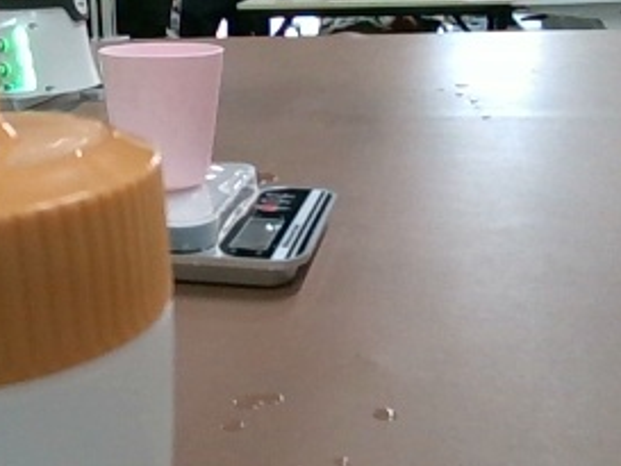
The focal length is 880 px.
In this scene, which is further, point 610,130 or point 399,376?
point 610,130

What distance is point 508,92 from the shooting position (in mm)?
1074

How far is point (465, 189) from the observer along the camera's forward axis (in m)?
0.674

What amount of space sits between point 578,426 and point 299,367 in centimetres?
11.7

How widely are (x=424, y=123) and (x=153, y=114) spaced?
0.450m

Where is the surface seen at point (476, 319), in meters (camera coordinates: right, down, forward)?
(0.080, 0.043, 0.451)

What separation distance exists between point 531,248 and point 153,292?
476 mm

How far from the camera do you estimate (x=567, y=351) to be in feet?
1.377

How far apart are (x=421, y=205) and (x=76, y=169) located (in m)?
0.555

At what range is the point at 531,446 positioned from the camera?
1.119 ft

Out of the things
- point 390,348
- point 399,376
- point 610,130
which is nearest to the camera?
point 399,376

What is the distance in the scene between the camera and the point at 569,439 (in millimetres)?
347

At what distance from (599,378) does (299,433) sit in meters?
0.136

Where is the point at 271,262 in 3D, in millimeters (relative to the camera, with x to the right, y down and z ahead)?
(-22, 16, 469)

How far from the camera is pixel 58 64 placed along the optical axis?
1.051m

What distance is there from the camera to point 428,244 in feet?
1.823

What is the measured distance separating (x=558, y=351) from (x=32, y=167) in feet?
1.199

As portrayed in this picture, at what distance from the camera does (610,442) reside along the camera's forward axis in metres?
0.346

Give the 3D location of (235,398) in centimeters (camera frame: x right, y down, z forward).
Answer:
(-3.2, 7.0, 37.0)

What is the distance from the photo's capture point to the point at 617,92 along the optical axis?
106.2 cm

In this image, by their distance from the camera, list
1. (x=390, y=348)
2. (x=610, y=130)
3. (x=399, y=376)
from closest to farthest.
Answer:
(x=399, y=376), (x=390, y=348), (x=610, y=130)
